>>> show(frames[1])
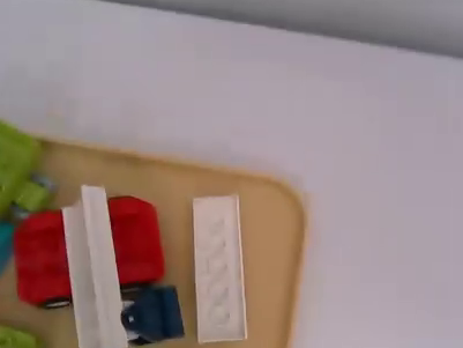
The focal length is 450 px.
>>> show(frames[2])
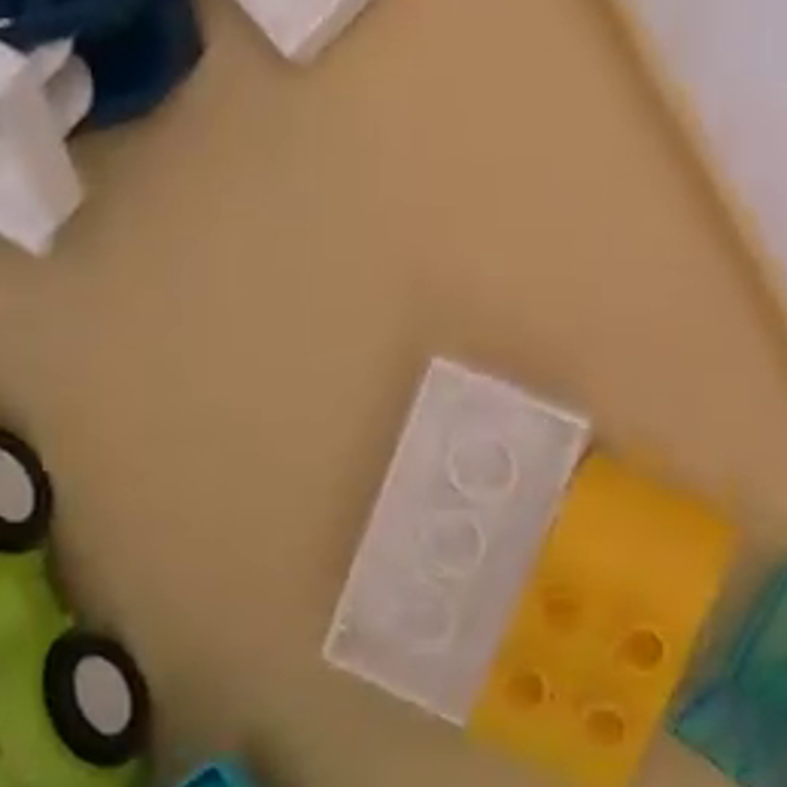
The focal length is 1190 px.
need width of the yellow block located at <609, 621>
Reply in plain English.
From the image, the width of the yellow block located at <609, 621> is estimated at 3.2 cm.
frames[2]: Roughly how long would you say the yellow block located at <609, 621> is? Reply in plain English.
Lengthwise, the yellow block located at <609, 621> comes in at around 5.7 cm.
